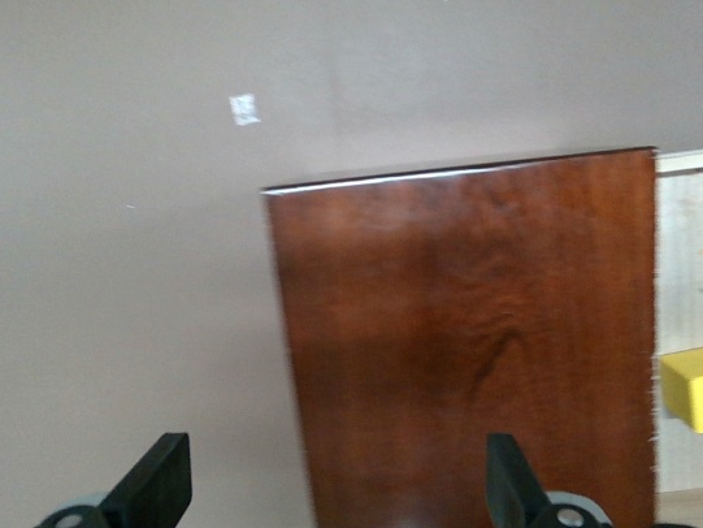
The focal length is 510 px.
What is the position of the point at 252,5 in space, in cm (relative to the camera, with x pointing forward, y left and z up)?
(49.6, 9.8, 25.6)

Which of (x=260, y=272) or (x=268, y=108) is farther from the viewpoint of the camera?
(x=260, y=272)

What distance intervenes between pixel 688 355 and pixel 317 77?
0.428 m

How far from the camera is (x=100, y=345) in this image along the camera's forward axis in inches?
22.94

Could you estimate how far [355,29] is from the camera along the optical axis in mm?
495

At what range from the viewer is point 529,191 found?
1.046 feet

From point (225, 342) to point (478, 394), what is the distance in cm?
32.1

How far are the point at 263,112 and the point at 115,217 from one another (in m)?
0.198

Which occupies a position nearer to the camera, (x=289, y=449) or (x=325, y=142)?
(x=325, y=142)

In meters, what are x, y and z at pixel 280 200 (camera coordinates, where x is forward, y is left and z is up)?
(0.331, 0.046, 0.041)

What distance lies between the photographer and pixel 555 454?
0.357 meters

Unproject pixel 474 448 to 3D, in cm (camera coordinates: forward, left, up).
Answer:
(35.9, -8.9, -13.2)

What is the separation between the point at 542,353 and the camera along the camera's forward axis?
34.1cm

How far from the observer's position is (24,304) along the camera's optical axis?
57.8cm

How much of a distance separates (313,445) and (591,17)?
1.545 ft

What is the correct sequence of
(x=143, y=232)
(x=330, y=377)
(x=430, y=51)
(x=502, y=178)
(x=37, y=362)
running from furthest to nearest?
(x=37, y=362) > (x=143, y=232) > (x=430, y=51) > (x=330, y=377) > (x=502, y=178)

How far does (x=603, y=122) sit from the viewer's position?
499 mm

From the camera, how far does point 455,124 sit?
0.509 metres

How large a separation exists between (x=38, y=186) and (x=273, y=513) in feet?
1.509

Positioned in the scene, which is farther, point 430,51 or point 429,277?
point 430,51

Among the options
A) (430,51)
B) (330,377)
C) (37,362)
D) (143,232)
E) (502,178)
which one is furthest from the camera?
(37,362)

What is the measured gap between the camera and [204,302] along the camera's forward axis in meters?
0.565

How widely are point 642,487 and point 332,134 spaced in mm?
409
